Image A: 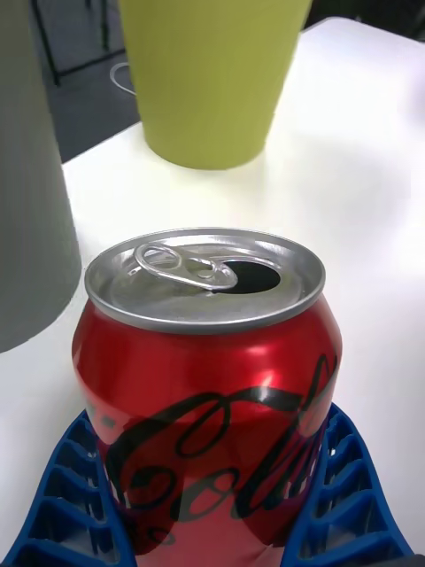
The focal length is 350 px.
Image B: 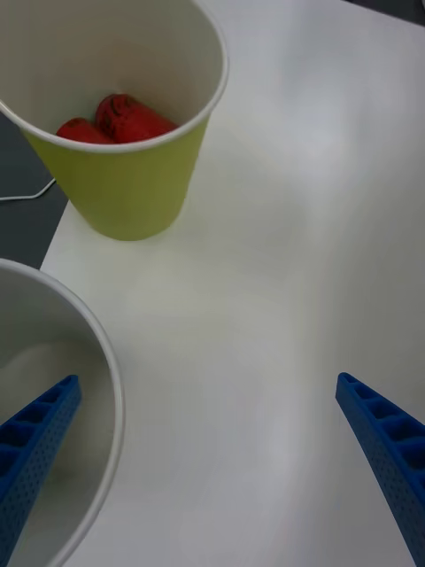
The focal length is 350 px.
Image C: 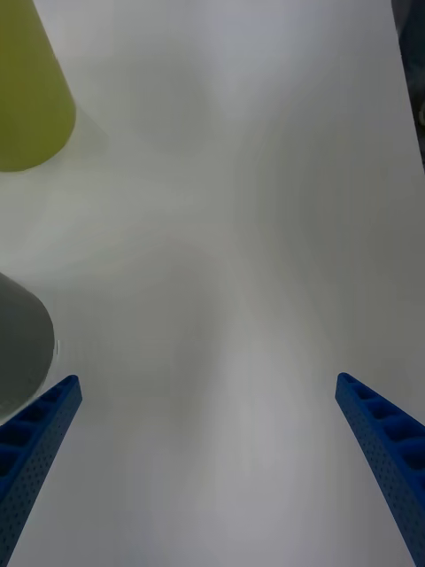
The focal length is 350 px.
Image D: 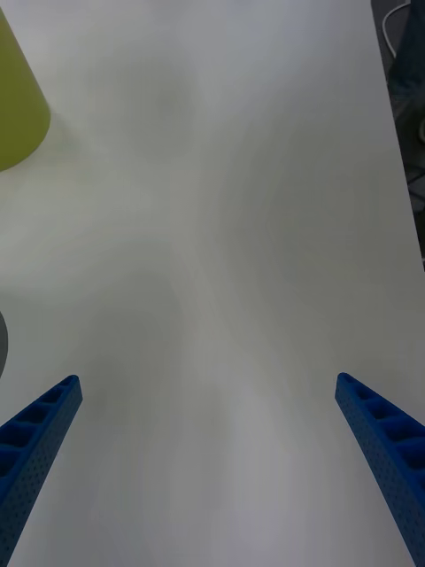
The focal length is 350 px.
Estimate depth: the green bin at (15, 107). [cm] 39.6 cm.
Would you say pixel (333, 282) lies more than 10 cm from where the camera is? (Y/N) Y.
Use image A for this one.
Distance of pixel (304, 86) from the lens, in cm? 55.3 cm.
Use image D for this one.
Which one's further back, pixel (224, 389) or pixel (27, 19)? Pixel (27, 19).
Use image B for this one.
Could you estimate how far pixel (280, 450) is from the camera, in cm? 43.5 cm.
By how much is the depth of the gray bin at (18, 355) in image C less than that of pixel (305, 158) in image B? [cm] 28.3 cm.
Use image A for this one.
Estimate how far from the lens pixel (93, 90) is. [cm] 180.3 cm.
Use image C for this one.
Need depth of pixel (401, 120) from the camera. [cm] 46.0 cm.
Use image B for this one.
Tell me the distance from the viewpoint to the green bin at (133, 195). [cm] 34.3 cm.
